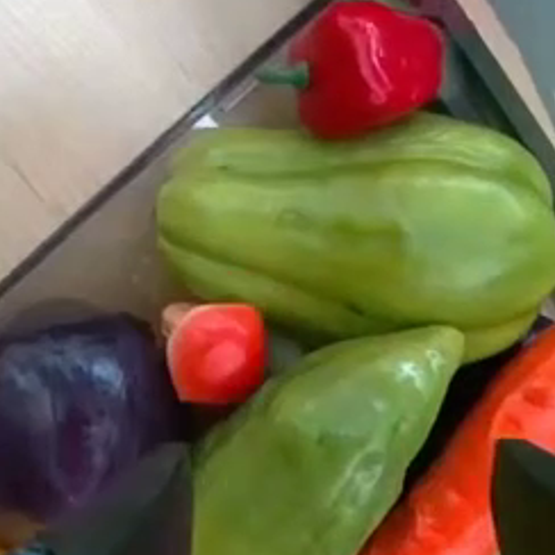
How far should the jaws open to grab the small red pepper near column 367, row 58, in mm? 35 mm.
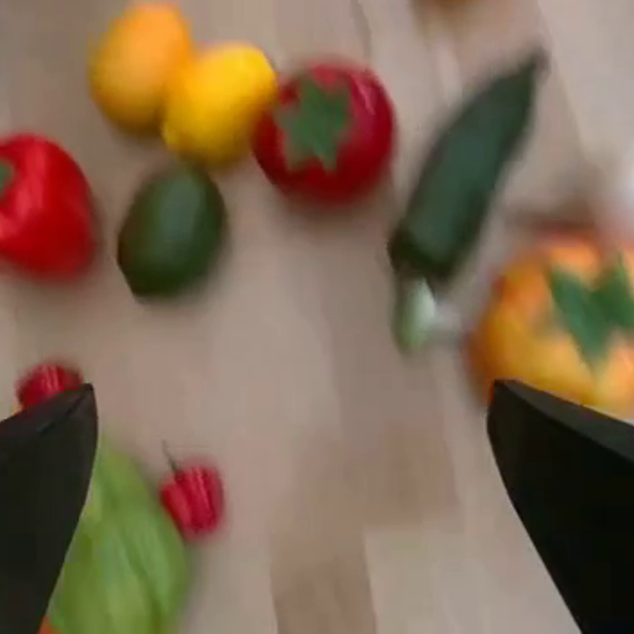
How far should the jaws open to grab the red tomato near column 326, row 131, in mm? 62 mm.
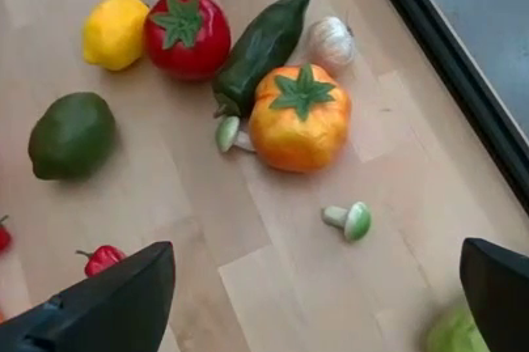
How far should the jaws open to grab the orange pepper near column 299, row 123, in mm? 69 mm.
